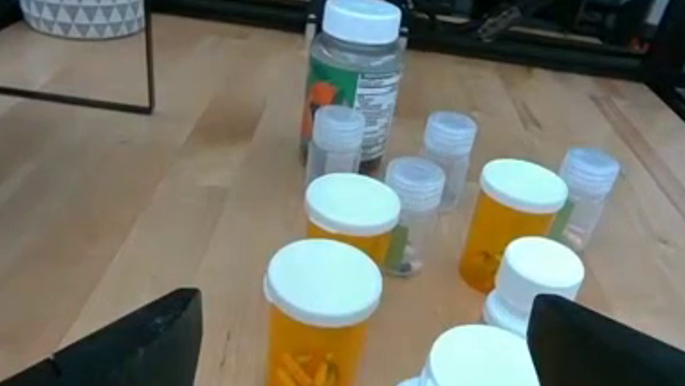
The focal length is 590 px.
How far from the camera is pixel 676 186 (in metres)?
0.521

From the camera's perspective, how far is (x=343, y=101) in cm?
39.7

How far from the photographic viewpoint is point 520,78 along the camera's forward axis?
2.356 ft

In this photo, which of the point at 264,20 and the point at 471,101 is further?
the point at 264,20

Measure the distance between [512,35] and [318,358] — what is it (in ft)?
2.129

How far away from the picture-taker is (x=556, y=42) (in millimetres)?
783

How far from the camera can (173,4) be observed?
0.737 metres

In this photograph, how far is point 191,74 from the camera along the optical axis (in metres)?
0.586

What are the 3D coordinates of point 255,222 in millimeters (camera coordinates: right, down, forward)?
(-57, 19, 377)

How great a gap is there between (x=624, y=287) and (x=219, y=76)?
1.355 ft

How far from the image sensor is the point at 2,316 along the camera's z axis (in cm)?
27.6

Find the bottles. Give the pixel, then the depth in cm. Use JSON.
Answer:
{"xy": [325, 327], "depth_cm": 22.5}

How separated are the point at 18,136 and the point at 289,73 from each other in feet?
0.933

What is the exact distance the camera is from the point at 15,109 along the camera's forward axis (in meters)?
0.470

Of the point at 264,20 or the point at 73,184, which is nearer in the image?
the point at 73,184

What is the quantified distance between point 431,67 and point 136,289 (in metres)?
0.496

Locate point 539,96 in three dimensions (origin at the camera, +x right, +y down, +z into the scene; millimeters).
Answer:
(222, -109, 675)

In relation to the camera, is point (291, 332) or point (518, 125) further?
point (518, 125)
